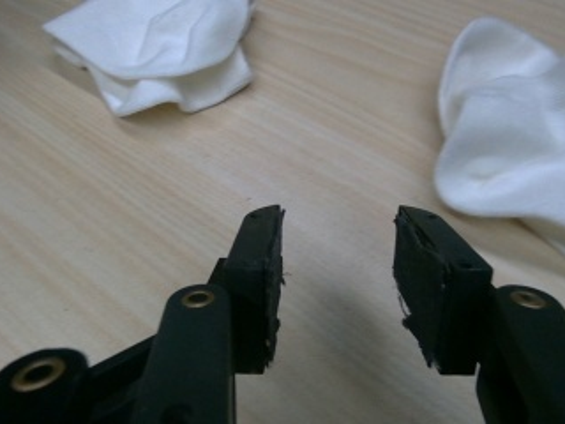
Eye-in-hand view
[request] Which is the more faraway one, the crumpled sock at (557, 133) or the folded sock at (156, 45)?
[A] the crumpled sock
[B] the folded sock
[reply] [B] the folded sock
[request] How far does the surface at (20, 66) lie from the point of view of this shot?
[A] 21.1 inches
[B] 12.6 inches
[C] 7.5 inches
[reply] [C] 7.5 inches
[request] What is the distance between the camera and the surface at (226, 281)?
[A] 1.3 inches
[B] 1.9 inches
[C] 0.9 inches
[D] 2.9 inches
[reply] [D] 2.9 inches
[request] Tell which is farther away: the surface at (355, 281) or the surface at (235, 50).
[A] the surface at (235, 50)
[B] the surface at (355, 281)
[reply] [A] the surface at (235, 50)
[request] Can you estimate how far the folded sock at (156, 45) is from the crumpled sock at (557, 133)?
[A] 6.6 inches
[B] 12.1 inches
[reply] [A] 6.6 inches
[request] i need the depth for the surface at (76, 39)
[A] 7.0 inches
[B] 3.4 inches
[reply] [A] 7.0 inches
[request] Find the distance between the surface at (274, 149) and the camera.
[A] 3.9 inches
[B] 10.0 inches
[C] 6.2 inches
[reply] [C] 6.2 inches
